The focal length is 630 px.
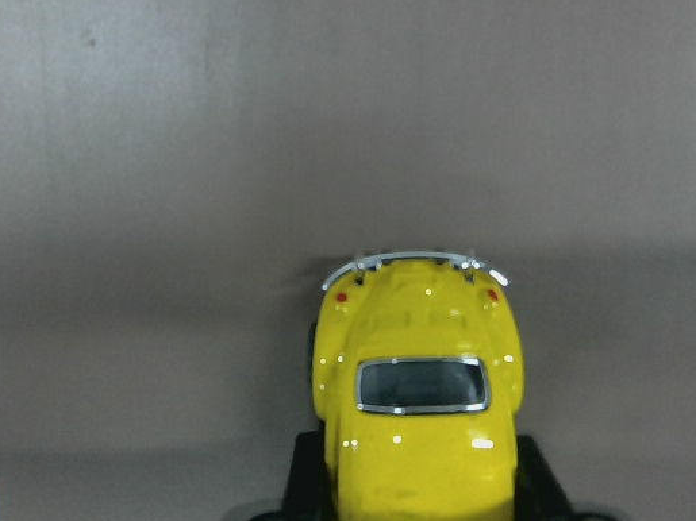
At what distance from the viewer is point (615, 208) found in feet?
0.482

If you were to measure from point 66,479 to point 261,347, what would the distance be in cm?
6.6

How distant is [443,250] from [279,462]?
0.070 meters

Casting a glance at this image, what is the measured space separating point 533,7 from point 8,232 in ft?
0.457

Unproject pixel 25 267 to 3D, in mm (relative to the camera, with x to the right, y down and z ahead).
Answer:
(-82, 2, 162)

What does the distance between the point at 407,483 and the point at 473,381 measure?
0.078 ft

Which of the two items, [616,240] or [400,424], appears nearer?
[400,424]

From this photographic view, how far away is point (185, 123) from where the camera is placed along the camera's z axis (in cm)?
15.2

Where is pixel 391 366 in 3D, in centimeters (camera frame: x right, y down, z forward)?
(0.9, 2.2, 12.7)

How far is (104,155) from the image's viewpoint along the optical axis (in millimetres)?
155

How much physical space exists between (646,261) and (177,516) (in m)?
0.138

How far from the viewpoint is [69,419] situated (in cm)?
16.8

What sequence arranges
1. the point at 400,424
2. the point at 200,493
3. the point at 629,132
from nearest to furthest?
the point at 400,424 < the point at 629,132 < the point at 200,493

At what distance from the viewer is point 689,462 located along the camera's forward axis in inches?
6.16

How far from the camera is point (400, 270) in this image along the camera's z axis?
0.145 m

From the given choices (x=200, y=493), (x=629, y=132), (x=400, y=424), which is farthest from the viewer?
(x=200, y=493)

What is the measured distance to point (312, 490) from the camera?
130mm

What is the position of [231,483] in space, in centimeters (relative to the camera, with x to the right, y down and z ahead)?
(-3.1, 5.9, 16.8)

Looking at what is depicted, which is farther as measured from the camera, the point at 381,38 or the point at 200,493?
the point at 200,493

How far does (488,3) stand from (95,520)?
16.7 centimetres

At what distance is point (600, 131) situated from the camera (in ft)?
0.472

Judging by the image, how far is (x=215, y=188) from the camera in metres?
0.154

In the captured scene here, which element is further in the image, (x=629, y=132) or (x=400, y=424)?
(x=629, y=132)
